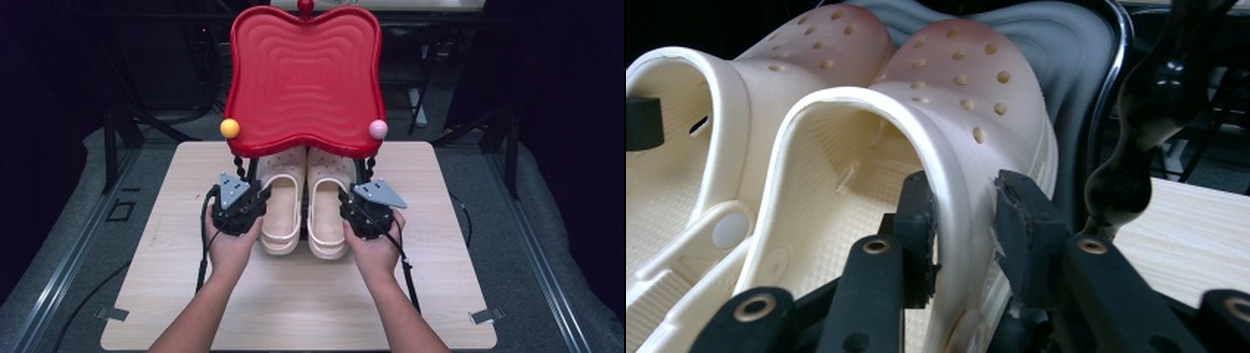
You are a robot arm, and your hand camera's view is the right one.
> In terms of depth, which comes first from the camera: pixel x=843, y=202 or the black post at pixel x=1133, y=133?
the black post at pixel x=1133, y=133
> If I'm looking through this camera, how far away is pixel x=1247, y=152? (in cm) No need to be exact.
about 161 centimeters
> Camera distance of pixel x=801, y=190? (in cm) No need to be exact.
about 15 centimeters
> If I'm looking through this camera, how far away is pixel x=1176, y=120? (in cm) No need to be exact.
about 7 centimeters
